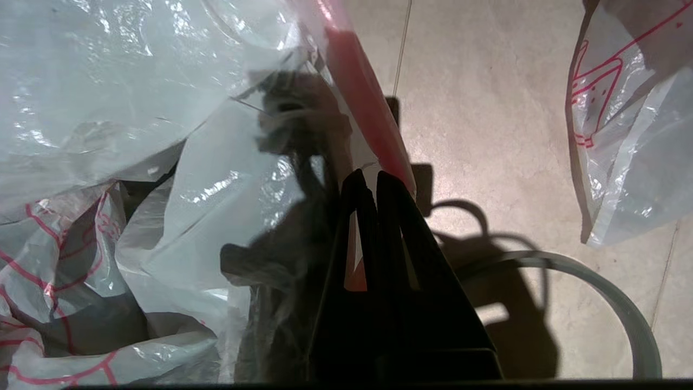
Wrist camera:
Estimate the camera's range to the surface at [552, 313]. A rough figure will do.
0.37 meters

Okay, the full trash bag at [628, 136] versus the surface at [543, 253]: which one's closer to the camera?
The full trash bag at [628, 136]

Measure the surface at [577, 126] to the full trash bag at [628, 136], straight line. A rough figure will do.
0.04 meters

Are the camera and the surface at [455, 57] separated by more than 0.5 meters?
No

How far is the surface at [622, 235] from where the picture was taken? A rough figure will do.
0.33 meters

